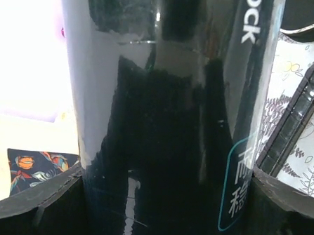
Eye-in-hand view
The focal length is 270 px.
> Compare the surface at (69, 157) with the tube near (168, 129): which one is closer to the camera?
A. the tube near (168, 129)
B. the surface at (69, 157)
A
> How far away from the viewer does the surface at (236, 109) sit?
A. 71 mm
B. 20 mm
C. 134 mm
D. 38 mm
A
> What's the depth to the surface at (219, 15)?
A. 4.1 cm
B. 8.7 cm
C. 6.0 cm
C
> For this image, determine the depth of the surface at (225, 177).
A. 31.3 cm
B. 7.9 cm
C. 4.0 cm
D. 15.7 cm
B
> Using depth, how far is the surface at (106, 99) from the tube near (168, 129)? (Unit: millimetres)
17 mm.
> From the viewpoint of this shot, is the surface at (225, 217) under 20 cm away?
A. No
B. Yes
B
